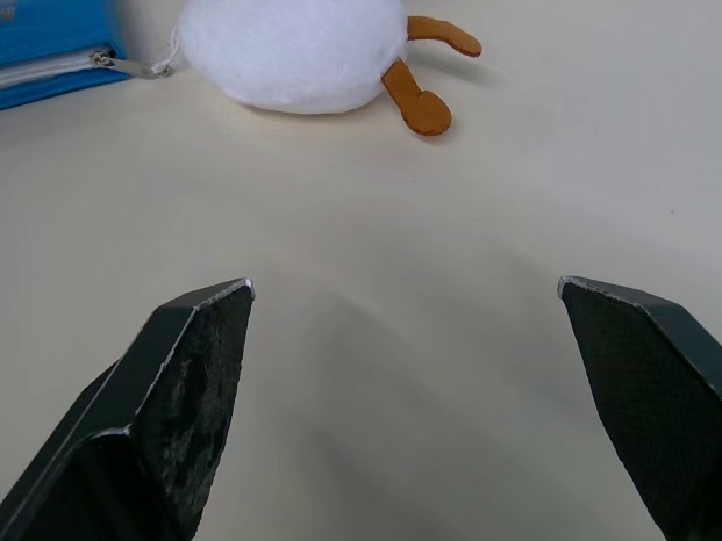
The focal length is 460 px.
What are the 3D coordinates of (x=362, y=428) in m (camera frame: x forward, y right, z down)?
(0.108, 0.000, 0.037)

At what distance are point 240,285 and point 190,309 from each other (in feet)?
0.077

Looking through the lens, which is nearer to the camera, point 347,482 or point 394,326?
point 347,482

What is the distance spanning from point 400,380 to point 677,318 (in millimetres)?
65

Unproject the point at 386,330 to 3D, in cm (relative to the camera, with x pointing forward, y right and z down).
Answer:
(12.9, 0.7, 1.7)

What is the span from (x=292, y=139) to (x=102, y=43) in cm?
11.4

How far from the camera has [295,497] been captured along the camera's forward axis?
3.57 inches

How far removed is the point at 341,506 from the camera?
93mm

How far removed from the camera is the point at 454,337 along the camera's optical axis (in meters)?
0.123

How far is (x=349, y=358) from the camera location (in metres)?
0.123

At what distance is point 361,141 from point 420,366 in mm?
94

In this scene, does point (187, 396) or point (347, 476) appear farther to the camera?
point (347, 476)

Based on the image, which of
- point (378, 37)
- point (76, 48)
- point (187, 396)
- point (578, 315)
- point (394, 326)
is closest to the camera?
point (187, 396)

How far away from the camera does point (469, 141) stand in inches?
6.68

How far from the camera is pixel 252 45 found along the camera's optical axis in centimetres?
16.7

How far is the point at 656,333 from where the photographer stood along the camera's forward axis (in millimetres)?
68

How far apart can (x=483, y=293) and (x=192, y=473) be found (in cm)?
9.0

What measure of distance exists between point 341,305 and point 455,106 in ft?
0.328

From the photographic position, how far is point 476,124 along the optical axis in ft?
0.572

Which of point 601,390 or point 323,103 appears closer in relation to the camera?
point 601,390

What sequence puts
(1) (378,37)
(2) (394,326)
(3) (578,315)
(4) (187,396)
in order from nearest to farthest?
(4) (187,396), (3) (578,315), (2) (394,326), (1) (378,37)

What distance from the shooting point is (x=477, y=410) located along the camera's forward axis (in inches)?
4.26

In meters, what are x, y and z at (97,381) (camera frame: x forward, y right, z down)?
(0.066, -0.038, 0.016)
